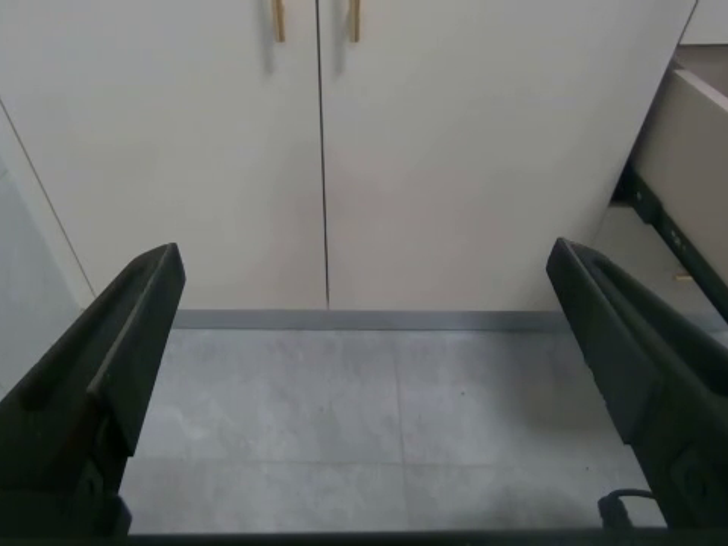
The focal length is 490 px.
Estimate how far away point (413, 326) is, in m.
1.00
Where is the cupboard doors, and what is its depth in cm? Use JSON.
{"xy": [455, 137], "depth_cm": 65.4}
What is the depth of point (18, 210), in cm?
72.3
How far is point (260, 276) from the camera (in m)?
0.84
